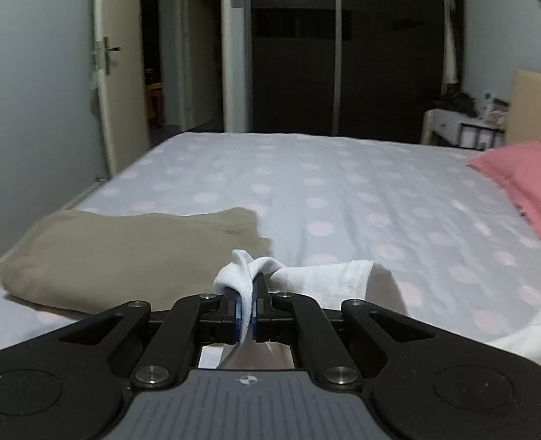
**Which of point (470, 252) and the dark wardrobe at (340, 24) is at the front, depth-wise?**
Point (470, 252) is in front.

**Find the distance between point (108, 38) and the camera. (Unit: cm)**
Roughly 157cm from the viewpoint.

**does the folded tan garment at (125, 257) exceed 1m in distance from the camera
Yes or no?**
No.

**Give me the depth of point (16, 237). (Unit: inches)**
51in from the camera.

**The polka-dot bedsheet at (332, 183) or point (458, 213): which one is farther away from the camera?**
The polka-dot bedsheet at (332, 183), by depth.

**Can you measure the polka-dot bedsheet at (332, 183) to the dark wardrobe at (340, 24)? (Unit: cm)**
Best guess: 166cm.

